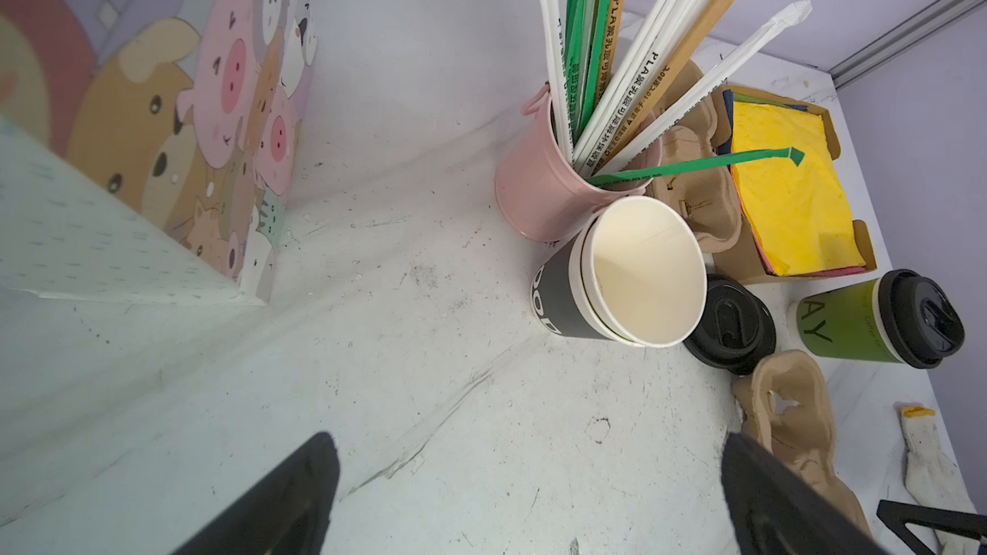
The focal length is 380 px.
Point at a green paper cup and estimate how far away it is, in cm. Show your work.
Position in the image: (891, 318)
Edge pixels: (874, 361), (885, 274)
Span in pixels = sqrt((885 - 874)^2 + (361 - 274)^2) = 88 px
True span: about 8.1 cm
Distance from the camera = focal length * true span / span in pixels = 380 * 8.1 / 88 = 35.0 cm
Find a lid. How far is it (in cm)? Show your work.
Position in the image: (732, 339)
Edge pixels: (721, 368), (749, 292)
Span in pixels = sqrt((749 - 721)^2 + (368 - 292)^2) = 81 px
True span: about 7.9 cm
Distance from the camera = focal length * true span / span in pixels = 380 * 7.9 / 81 = 37.1 cm
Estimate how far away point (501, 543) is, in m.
0.276
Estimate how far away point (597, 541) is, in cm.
30.3
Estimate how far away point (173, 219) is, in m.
0.121
